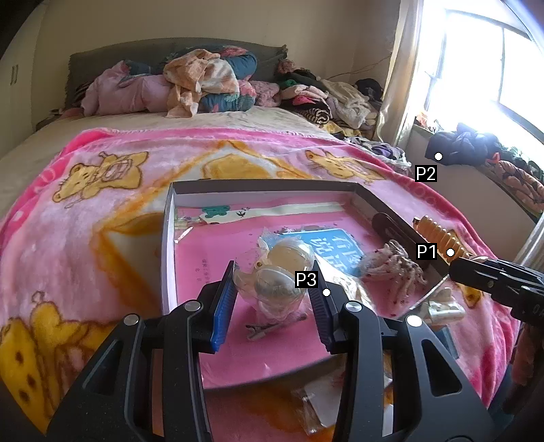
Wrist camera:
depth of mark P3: 8.8 cm.
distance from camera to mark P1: 11.6 cm.
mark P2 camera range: 124.1 cm.
